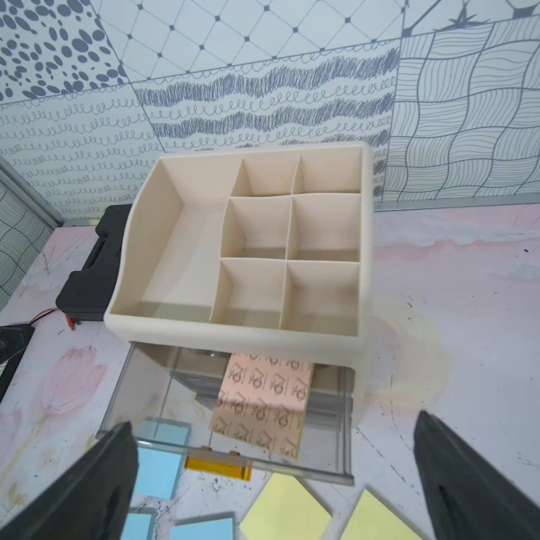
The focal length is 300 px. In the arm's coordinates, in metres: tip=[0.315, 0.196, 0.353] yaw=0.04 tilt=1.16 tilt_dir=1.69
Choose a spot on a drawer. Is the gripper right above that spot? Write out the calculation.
Drawer: pixel (261, 405)
Where the gripper would land: (327, 508)
Error right in the image ≈ -0.041 m
Error up in the image ≈ 0.057 m
Image right, in the arm's axes = (cos(yaw), sin(yaw)) = (cos(0.04), sin(0.04)) = (0.999, 0.040)
Image up, in the arm's axes = (-sin(yaw), cos(yaw)) = (-0.040, 0.999)
Move = error right × image right + error up × image up = -0.041 × (0.999, 0.040) + 0.057 × (-0.040, 0.999) = (-0.043, 0.055) m
New position = tip + move = (0.315, 0.196) + (-0.043, 0.055) = (0.272, 0.251) m
Length of the move = √((-0.043)² + 0.055²) = 0.070 m
Lined up (within 0.02 m)? 0.070 ≥ 0.02, so no
